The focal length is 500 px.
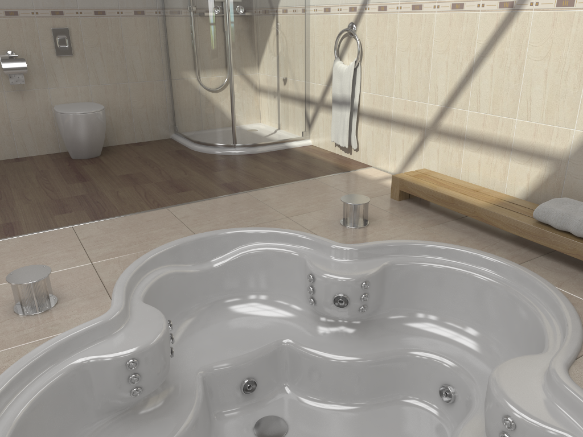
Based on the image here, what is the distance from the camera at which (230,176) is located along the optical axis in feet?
11.2

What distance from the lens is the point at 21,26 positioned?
12.0 feet

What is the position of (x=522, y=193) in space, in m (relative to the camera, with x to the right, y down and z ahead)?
(1.19, -0.13, 2.59)

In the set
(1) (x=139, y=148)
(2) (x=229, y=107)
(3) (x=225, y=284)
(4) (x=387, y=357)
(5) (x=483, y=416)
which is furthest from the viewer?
(1) (x=139, y=148)

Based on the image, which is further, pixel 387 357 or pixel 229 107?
pixel 229 107

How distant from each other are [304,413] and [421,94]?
1.95 meters

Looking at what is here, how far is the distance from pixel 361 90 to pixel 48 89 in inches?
93.6

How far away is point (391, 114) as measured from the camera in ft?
10.8

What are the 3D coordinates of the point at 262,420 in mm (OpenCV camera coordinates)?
(-127, 876, 2186)

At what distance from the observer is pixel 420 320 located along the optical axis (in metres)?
2.37

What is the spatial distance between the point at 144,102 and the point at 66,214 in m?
1.78

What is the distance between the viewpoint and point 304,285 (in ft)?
7.93

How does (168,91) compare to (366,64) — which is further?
(168,91)

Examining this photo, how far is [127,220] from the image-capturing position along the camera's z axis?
2.67 m

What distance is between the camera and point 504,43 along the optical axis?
98.7 inches

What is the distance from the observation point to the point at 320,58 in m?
3.85

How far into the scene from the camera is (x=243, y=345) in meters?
2.30

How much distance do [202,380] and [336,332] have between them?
0.64m

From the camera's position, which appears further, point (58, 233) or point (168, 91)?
point (168, 91)

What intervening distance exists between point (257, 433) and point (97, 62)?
316cm

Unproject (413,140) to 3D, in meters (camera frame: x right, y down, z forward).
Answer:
(0.77, -0.49, 3.19)

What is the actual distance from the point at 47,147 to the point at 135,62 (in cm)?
97

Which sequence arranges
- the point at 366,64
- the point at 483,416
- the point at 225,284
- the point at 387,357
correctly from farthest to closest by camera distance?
the point at 366,64 > the point at 225,284 > the point at 387,357 > the point at 483,416
